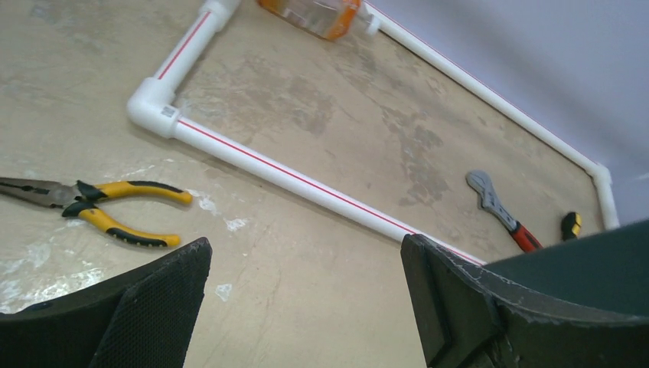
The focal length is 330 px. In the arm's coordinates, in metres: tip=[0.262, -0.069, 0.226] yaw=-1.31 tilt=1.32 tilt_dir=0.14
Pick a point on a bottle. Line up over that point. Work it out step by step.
Bottle: at (327, 18)
Spot straight below the gripper: (220, 296)
Offset right in the image ≈ 0.088 m
Offset up in the image ≈ 0.391 m
Image right, in the arm's axes = (cos(yaw), sin(yaw)) = (cos(-1.31), sin(-1.31)) = (0.258, -0.966)
Image up, in the arm's axes = (-sin(yaw), cos(yaw)) = (0.966, 0.258)
Move = offset right · image right + offset up · image up = 0.088 · (0.258, -0.966) + 0.391 · (0.966, 0.258) = (0.400, 0.016) m
Target = tip + move = (0.262, -0.069) + (0.400, 0.016) = (0.662, -0.053) m
Length of the move = √(0.400² + 0.016²) = 0.400 m
Already lined up (within 0.02 m)? 0.400 ≥ 0.02, so no
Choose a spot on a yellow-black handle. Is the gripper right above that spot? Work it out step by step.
Yellow-black handle: at (82, 210)
Spot straight below the gripper: (220, 296)
Offset right in the image ≈ -0.130 m
Offset up in the image ≈ 0.062 m
Image right, in the arm's axes = (cos(yaw), sin(yaw)) = (cos(-1.31), sin(-1.31)) = (0.258, -0.966)
Image up, in the arm's axes = (-sin(yaw), cos(yaw)) = (0.966, 0.258)
Move = offset right · image right + offset up · image up = -0.130 · (0.258, -0.966) + 0.062 · (0.966, 0.258) = (0.026, 0.142) m
Target = tip + move = (0.262, -0.069) + (0.026, 0.142) = (0.288, 0.073) m
Length of the move = √(0.026² + 0.142²) = 0.144 m
Lined up (within 0.02 m)? 0.144 ≥ 0.02, so no
